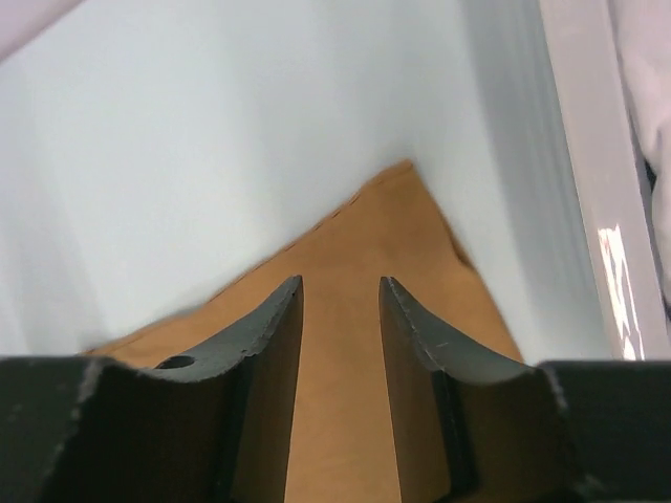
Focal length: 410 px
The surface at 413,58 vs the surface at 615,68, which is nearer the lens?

The surface at 615,68.

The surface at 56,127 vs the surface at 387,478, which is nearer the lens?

The surface at 387,478.

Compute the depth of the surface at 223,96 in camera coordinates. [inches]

11.2 inches.

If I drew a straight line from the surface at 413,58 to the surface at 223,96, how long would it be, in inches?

5.2 inches.

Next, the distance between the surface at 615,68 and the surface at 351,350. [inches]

8.0 inches.

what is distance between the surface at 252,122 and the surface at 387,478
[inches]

10.2 inches.

